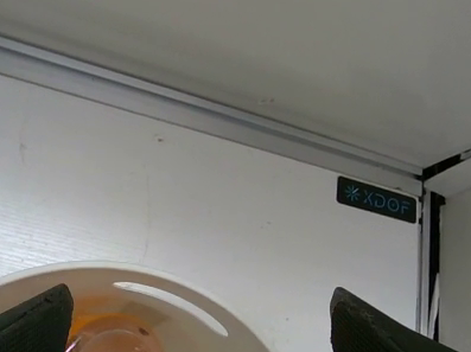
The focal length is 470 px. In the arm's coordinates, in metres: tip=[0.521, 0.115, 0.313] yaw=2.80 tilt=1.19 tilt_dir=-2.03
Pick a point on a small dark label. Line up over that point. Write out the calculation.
Small dark label: at (376, 199)
Going straight down, the gripper lands at: (145, 332)
Error right in the picture ≈ 0.289 m
Error up in the picture ≈ 0.184 m
Picture right, in the arm's axes = (cos(yaw), sin(yaw)) = (cos(2.80), sin(2.80)) = (-0.942, 0.335)
Picture up, in the arm's axes = (-sin(yaw), cos(yaw)) = (-0.335, -0.942)
Move = error right × picture right + error up × picture up = 0.289 × (-0.942, 0.335) + 0.184 × (-0.335, -0.942) = (-0.334, -0.077) m
Goal = tip + move = (0.521, 0.115) + (-0.334, -0.077) = (0.187, 0.038) m
Length of the move = √((-0.334)² + (-0.077)²) = 0.343 m
Already lined up (within 0.02 m)? 0.343 ≥ 0.02, so no
